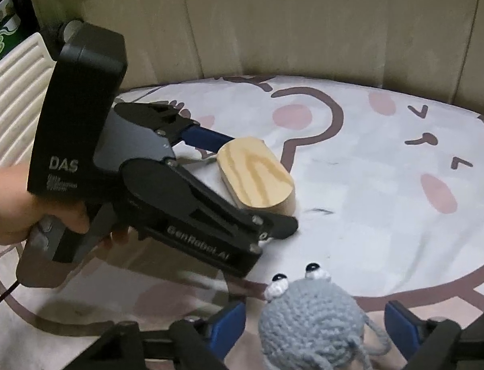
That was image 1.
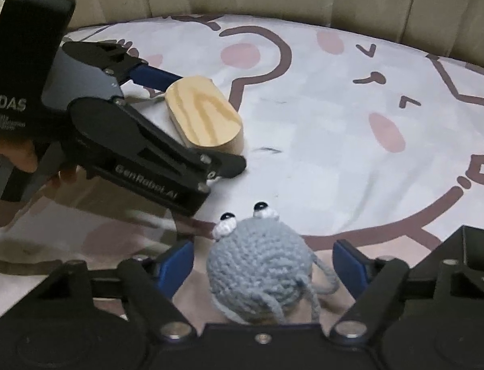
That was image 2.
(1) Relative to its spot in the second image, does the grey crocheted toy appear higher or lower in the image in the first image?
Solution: lower
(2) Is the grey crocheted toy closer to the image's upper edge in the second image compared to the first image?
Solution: yes
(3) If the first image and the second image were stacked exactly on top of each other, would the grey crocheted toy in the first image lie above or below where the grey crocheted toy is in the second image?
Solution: below
